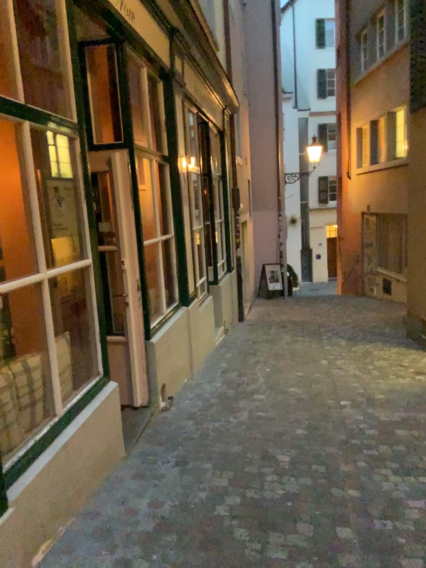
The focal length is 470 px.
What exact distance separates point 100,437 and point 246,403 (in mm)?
1692

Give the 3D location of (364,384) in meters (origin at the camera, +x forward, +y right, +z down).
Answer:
(4.61, 1.50, 1.05)

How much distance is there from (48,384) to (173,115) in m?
3.36

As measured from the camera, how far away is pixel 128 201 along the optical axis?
3.63 metres

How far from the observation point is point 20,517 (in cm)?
195

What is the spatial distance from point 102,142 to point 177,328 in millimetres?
1894

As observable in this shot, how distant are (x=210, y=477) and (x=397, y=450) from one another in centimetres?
132

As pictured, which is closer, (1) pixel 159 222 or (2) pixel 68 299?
(2) pixel 68 299

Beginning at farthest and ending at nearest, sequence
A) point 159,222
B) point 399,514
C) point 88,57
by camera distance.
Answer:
point 159,222, point 88,57, point 399,514

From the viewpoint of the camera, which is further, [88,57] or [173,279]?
[173,279]

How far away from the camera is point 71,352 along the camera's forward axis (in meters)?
2.71

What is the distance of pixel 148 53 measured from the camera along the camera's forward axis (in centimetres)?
408

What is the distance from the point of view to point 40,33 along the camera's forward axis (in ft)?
8.29

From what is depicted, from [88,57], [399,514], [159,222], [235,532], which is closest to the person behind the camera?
[235,532]

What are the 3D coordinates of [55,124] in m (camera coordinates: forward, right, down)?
(2.34, -0.78, -0.77)

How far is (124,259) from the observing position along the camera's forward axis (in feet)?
11.9

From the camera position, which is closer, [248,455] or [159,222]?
[248,455]

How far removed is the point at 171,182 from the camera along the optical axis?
480 cm

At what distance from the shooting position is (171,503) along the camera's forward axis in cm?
250

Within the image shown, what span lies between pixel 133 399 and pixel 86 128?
2.16 m

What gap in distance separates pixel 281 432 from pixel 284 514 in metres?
1.09

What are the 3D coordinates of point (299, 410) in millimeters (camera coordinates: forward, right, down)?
(3957, 740, 1122)

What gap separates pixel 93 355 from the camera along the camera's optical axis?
2.95 meters
